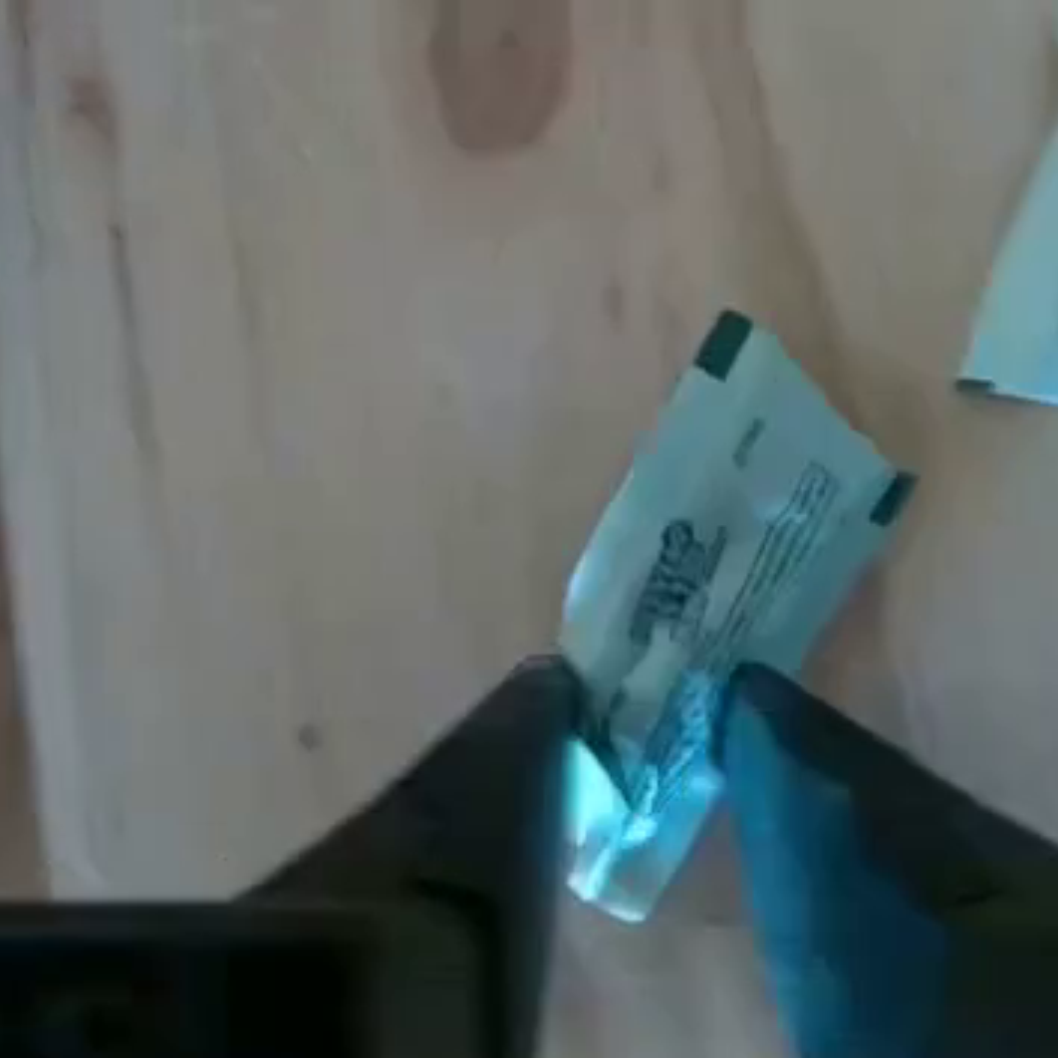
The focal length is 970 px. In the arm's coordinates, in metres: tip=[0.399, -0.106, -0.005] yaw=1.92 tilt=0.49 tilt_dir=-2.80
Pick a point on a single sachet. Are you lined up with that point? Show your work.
Single sachet: pixel (727, 554)
Spot straight below the gripper: (658, 717)
Gap right in the image ≈ 0.007 m
Gap up in the image ≈ 0.017 m
Image right, in the arm's axes = (cos(yaw), sin(yaw)) = (cos(1.92), sin(1.92)) = (-0.342, 0.940)
Image up, in the arm's axes = (-sin(yaw), cos(yaw)) = (-0.940, -0.342)
Move = gap right * image right + gap up * image up = 0.007 * (-0.342, 0.940) + 0.017 * (-0.940, -0.342) = (-0.018, 0.001) m
Target = tip + move = (0.399, -0.106) + (-0.018, 0.001) = (0.381, -0.105) m
Distance to move = sqrt((-0.018)^2 + 0.001^2) = 0.018 m
Lined up (within 0.02 m)? 0.018 < 0.02, so yes
